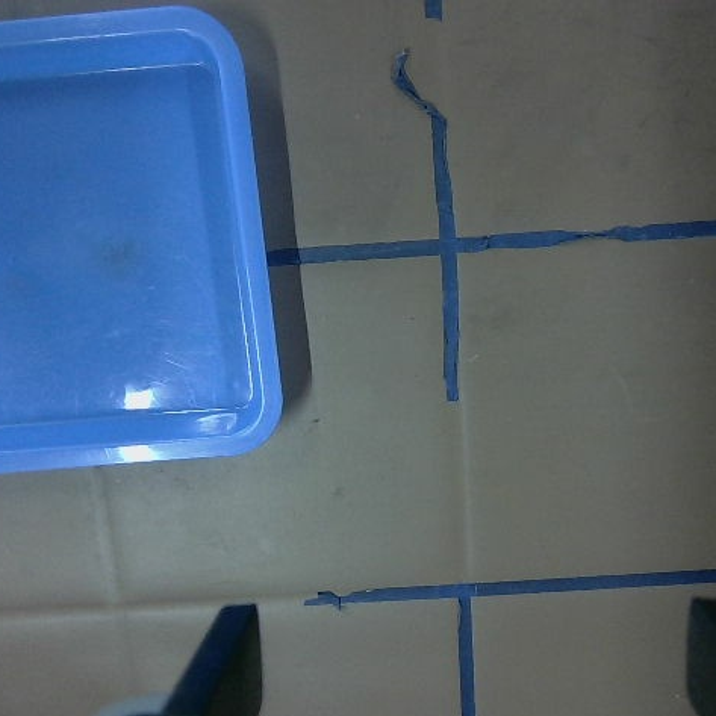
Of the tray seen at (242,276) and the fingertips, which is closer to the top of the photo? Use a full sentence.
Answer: The tray seen at (242,276) is nearer the top of the photo than the fingertips.
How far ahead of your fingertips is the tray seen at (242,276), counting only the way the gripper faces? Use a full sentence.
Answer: Only counting the approach direction, the tray seen at (242,276) is forward of the fingertip plane by 28.6 centimeters.
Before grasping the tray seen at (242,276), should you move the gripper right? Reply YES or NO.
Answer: NO
